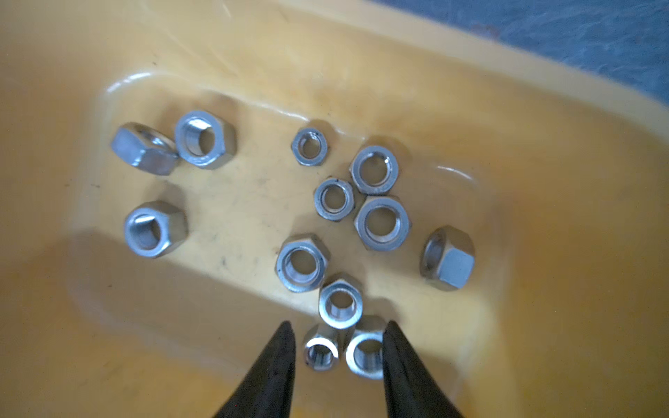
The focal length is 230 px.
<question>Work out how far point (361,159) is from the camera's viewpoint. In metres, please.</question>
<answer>That's 0.105 m.</answer>
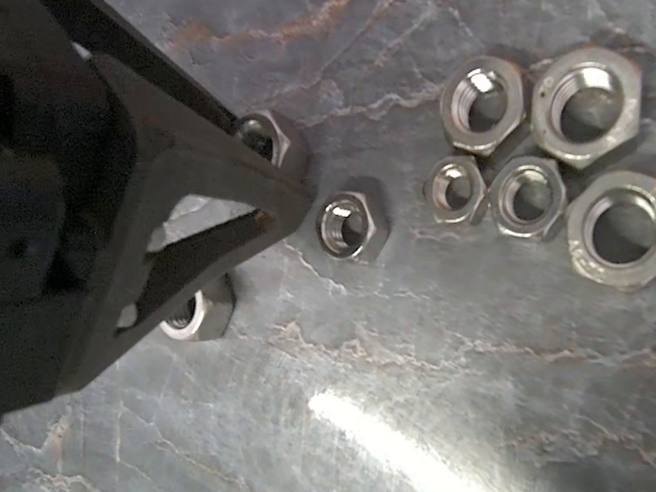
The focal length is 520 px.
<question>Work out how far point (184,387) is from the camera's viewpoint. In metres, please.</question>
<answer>That's 0.194 m.</answer>
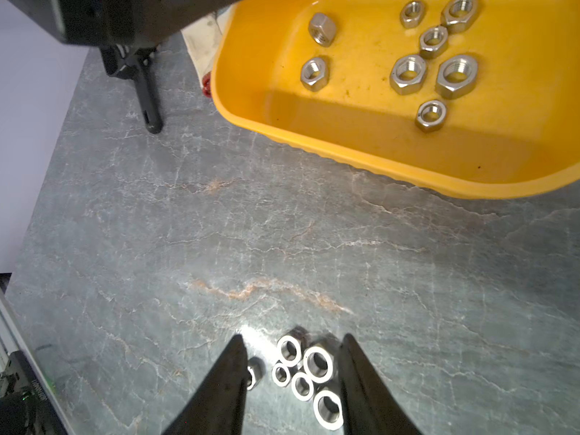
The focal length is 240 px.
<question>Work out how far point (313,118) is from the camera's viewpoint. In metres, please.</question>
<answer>That's 0.223 m.</answer>
